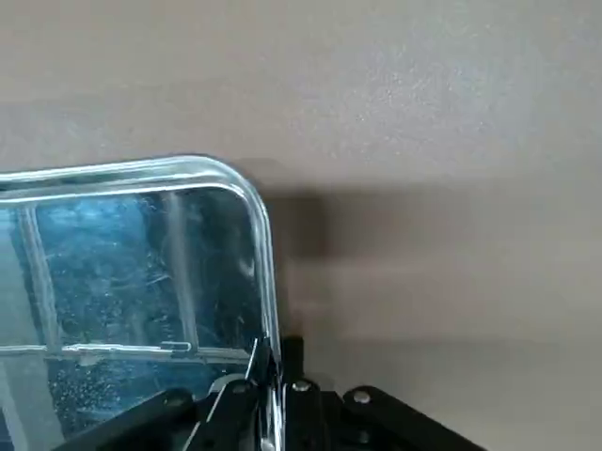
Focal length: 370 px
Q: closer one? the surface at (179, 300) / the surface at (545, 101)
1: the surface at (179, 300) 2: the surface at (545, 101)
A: 2: the surface at (545, 101)
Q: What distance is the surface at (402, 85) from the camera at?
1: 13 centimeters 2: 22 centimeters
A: 1: 13 centimeters
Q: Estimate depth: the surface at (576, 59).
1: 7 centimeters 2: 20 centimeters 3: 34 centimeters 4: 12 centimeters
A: 4: 12 centimeters
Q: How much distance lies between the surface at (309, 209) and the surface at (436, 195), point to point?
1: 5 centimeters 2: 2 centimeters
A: 1: 5 centimeters
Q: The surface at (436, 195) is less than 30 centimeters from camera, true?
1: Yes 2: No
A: 1: Yes
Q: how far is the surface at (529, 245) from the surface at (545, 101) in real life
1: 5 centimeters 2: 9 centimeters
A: 1: 5 centimeters
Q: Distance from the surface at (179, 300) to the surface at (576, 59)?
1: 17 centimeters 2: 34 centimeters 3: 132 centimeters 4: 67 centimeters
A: 1: 17 centimeters
